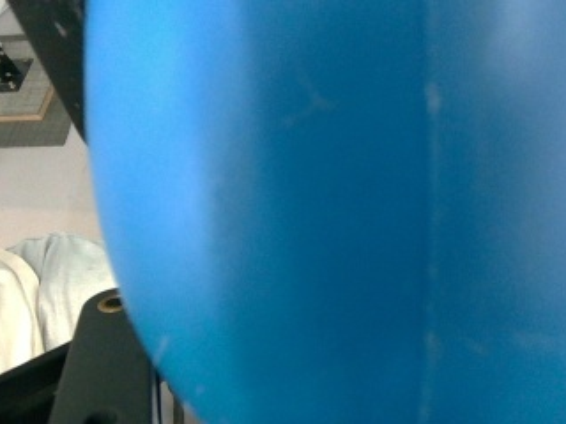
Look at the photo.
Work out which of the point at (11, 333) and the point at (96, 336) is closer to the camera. the point at (96, 336)
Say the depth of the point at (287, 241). 4.6 cm
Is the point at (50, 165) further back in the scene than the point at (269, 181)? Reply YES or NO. YES
